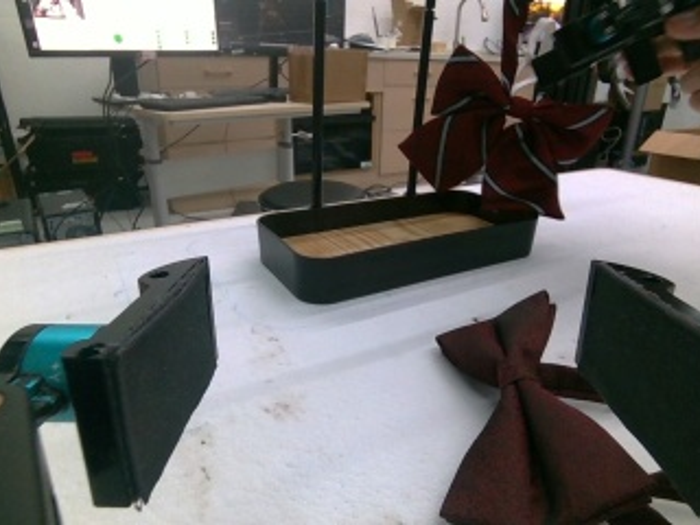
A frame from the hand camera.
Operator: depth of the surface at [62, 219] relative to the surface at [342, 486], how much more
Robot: about 4.3 ft
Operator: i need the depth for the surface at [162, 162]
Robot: about 5.9 ft
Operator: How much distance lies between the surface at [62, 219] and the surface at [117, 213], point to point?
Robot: about 3.8 ft
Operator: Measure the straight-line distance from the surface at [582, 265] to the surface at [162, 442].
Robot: about 1.1 ft
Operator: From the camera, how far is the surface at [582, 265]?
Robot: about 1.2 ft
